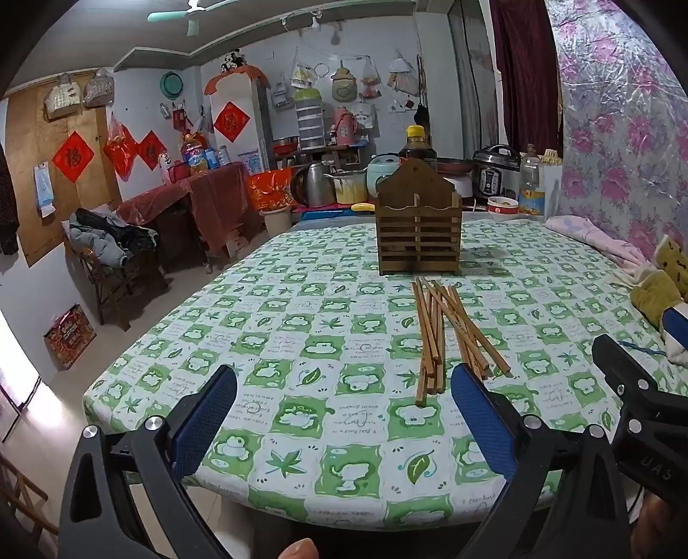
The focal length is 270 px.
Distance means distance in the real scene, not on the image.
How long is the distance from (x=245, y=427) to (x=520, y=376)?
0.853ft

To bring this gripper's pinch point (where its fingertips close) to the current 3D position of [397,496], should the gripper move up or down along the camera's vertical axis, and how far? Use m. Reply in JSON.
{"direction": "down", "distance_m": 0.098}

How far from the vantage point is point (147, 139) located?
175.6 cm

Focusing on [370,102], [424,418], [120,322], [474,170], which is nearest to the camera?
[424,418]

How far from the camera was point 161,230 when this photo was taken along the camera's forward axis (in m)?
1.851

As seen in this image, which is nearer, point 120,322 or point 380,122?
point 120,322

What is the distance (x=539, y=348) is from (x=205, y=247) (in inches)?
82.46

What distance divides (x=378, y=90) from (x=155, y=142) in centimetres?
232.3

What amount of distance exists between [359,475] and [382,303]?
0.248 meters

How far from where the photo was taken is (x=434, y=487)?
0.134 metres

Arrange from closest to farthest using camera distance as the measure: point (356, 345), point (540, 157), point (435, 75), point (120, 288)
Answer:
1. point (356, 345)
2. point (540, 157)
3. point (120, 288)
4. point (435, 75)

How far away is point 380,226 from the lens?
0.427m

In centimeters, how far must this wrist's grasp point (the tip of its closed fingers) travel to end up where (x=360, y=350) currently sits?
15.4

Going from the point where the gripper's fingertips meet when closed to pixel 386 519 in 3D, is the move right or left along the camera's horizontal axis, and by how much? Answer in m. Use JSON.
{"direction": "right", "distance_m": 0.027}

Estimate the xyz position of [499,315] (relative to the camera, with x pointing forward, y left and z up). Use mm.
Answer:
(309, -204, -30)

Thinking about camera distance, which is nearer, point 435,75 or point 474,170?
point 474,170

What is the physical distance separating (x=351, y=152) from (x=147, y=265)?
2.063 meters

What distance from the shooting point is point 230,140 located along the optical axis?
7.134 feet

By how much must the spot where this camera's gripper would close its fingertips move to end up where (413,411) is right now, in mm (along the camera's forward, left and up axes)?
(69, -57, -63)

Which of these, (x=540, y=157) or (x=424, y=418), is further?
(x=540, y=157)

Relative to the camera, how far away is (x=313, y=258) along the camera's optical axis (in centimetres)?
57.0

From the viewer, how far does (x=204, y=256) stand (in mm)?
1867

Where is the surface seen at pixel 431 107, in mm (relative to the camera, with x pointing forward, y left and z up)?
(1898, -789, 1698)

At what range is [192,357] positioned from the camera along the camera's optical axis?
0.277 metres

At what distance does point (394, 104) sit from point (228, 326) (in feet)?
8.675

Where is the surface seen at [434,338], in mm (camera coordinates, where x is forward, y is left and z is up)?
(280, -100, -51)

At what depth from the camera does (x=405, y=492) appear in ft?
0.440
